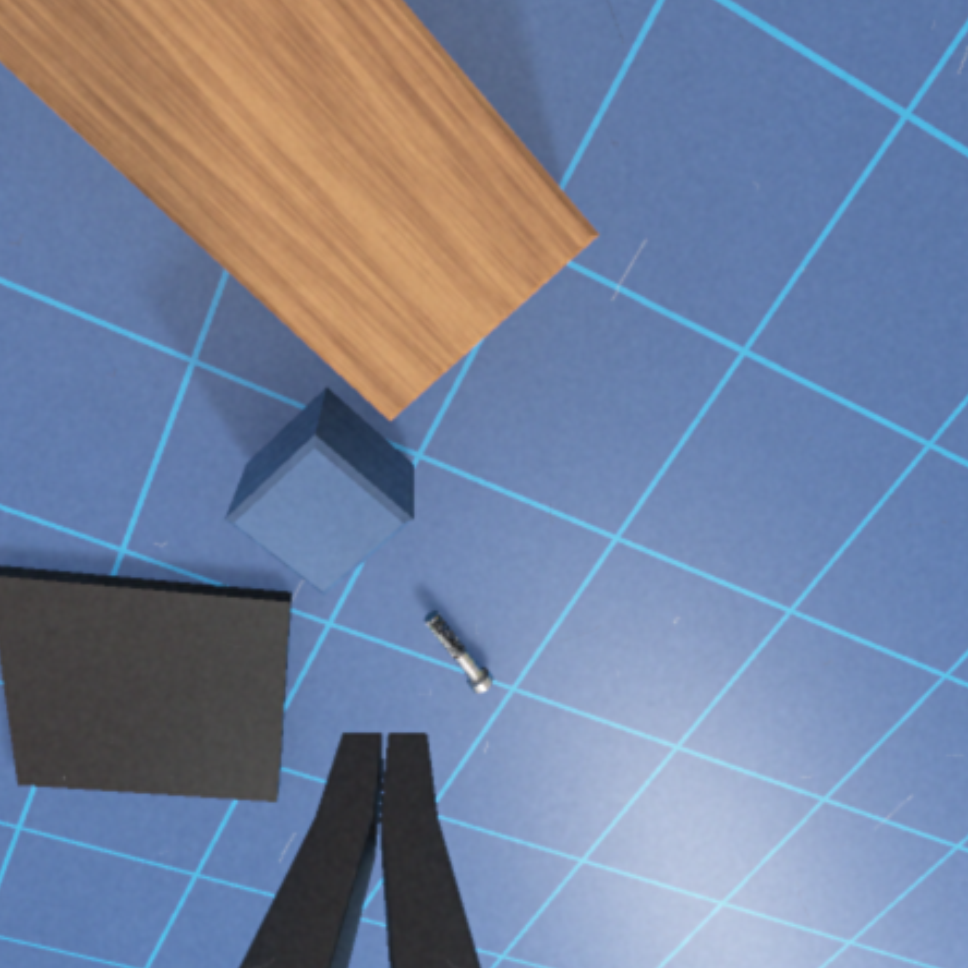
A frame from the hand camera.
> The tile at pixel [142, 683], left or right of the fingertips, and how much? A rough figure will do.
Left: 0.06 m.
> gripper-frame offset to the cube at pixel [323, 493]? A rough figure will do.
Left: 0.01 m, then up: 0.03 m, then forward: 0.03 m.
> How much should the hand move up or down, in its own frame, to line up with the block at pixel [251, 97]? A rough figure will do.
Up: 0.10 m.
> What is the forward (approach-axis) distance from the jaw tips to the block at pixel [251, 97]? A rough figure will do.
~0.03 m.
